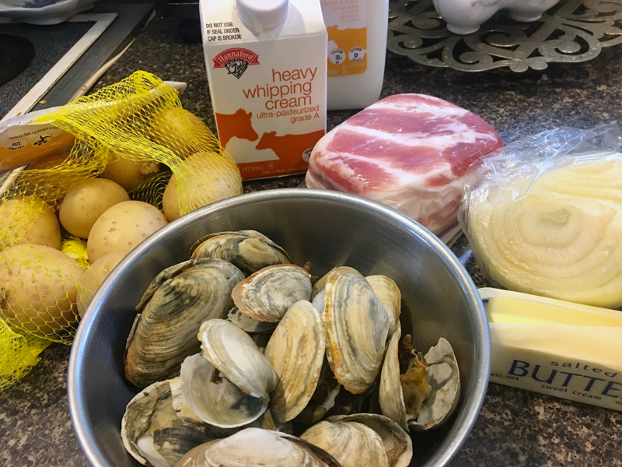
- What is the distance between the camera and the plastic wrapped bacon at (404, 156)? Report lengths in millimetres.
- 391 millimetres.
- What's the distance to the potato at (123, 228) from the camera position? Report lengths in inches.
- 14.8 inches.
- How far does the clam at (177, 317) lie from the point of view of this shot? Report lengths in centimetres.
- 30.5 centimetres.
